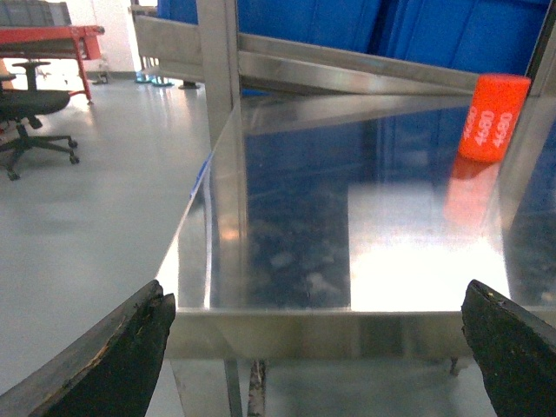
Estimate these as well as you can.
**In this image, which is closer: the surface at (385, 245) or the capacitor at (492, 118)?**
surface at (385, 245)

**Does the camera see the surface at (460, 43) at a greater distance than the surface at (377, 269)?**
Yes

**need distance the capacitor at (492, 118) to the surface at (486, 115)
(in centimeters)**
0.6

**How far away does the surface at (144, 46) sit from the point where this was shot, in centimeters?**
65.7

